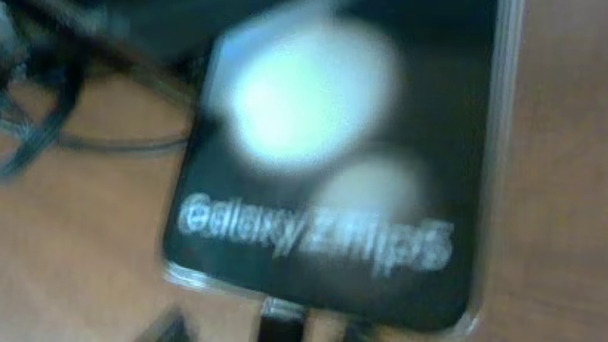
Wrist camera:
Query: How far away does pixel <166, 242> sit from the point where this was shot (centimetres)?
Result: 10.7 cm
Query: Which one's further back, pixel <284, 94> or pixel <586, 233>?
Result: pixel <586, 233>
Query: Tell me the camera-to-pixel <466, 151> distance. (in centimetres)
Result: 8.4 cm
